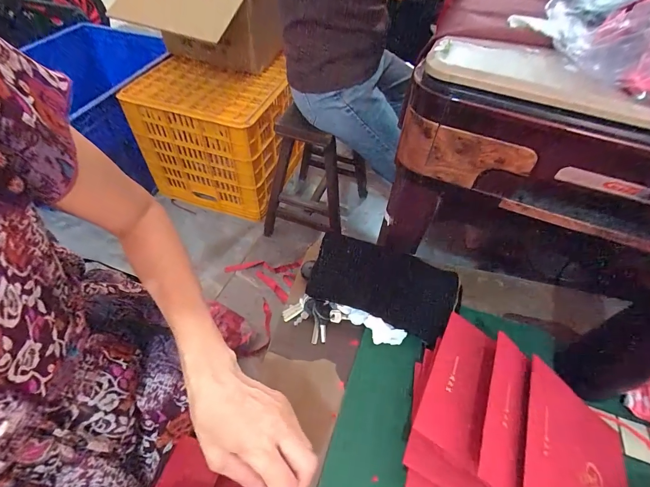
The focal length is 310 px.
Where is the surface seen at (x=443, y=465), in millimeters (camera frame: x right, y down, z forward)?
(106, 199, 282)

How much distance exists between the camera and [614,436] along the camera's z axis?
337mm

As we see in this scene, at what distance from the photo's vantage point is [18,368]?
25.7cm

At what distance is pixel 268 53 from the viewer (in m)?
1.094

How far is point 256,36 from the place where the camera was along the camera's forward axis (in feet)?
3.598

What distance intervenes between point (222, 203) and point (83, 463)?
3.042 ft

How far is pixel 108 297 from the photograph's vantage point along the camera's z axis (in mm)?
405

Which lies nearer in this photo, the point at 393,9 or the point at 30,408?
the point at 30,408

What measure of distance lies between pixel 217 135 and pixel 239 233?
35.0 centimetres

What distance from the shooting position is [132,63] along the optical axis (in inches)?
50.64

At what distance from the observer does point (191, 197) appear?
117.1cm

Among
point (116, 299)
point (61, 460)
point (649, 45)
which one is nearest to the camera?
point (649, 45)

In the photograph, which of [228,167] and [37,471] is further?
[228,167]

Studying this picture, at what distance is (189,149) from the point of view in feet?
3.376

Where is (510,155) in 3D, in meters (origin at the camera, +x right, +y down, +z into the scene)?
(0.189, -0.090, 0.321)

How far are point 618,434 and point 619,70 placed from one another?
0.368 meters

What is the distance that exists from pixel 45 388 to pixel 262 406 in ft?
0.661

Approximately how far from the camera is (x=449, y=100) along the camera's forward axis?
31.1cm

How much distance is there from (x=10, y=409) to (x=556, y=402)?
0.485 meters

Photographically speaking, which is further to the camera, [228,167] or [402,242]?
[228,167]

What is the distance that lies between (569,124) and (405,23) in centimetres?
53.2

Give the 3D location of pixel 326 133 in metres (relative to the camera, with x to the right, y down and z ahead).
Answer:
(0.004, -0.288, 0.825)

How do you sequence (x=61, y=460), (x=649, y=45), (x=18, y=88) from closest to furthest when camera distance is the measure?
1. (x=18, y=88)
2. (x=649, y=45)
3. (x=61, y=460)
